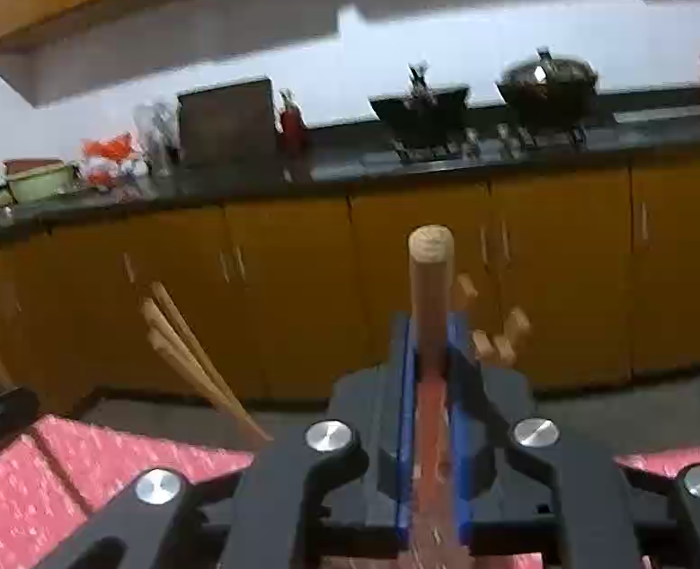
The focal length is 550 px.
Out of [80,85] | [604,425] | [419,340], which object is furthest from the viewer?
[80,85]

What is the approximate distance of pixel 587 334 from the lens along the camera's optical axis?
1.465 metres

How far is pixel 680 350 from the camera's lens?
1417 mm

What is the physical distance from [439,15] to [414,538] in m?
1.803

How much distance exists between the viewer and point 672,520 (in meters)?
0.065

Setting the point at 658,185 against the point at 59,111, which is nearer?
the point at 658,185

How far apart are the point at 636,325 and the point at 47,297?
1.923m

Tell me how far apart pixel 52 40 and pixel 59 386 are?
153.4 centimetres

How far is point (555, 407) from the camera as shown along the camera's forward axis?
1.547 m

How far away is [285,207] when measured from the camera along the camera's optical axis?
1526 mm

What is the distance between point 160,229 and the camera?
1.659 m

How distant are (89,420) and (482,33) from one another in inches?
79.31

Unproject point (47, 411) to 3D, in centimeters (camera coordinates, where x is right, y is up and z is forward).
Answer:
(-108.2, -48.4, 172.7)

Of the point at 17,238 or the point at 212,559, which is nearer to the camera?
the point at 212,559

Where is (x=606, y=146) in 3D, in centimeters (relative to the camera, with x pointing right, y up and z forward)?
(66.0, 34.7, 128.7)

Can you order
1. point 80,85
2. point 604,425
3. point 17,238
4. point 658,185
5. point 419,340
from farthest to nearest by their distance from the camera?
point 80,85, point 17,238, point 604,425, point 658,185, point 419,340

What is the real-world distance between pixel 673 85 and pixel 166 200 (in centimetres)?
176.1

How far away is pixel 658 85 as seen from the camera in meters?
1.636

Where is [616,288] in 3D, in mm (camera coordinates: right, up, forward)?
(725, -30, 1393)

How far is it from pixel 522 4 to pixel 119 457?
1804 mm

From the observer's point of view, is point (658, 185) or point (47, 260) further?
point (47, 260)

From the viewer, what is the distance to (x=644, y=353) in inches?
56.98

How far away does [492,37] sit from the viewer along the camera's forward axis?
173.1cm
